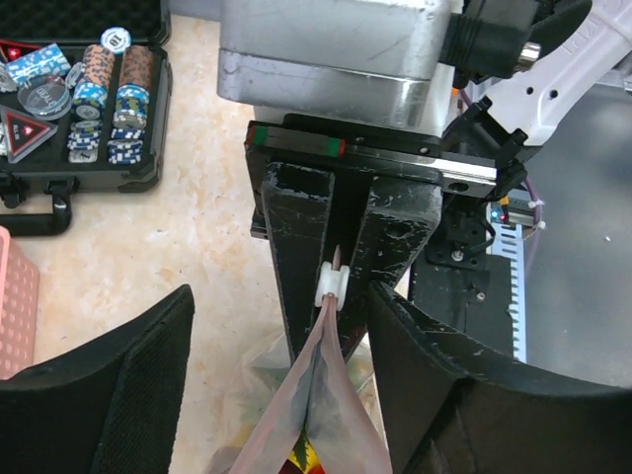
1. Which is farther out, point (x=276, y=197) or point (x=152, y=169)?
Point (x=152, y=169) is farther.
2. Please report how much more distance separates the camera from point (x=586, y=353) than from point (x=548, y=109).
98 millimetres more distance.
3. Checking: how far is point (x=295, y=137) from my camera right now?
About 132 millimetres from the camera.
4. What's the distance to point (x=614, y=196) from the camera position?
Looks like 590 millimetres.
